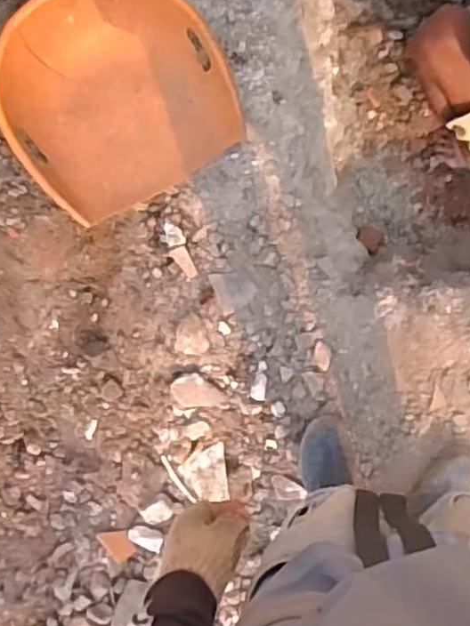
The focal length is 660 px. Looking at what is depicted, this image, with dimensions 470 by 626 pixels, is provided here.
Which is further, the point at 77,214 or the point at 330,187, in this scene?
the point at 330,187

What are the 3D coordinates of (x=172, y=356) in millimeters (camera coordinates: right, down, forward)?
(-125, 86, 1322)

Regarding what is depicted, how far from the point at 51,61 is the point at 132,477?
2.742 feet

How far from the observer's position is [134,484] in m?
1.329

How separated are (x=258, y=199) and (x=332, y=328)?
0.296m

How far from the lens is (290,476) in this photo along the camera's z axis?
1312 mm

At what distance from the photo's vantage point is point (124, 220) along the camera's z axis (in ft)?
4.406

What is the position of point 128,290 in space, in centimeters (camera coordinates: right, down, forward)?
(-21.5, -4.6, 134.9)

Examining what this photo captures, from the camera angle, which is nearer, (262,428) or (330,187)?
(262,428)

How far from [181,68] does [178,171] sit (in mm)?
198

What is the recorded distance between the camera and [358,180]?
61.43 inches

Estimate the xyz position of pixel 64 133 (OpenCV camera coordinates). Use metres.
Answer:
(-0.337, -0.355, 1.321)

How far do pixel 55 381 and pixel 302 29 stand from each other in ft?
2.957

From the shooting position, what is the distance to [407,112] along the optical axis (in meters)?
1.610

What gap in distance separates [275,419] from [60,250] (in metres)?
0.554

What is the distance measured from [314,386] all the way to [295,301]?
0.565 ft

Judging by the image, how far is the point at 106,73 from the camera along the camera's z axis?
1327 mm

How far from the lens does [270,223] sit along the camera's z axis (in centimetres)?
131.0

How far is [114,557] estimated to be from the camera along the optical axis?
4.308ft

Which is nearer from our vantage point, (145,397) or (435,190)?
(145,397)

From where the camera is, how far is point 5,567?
1.328 metres
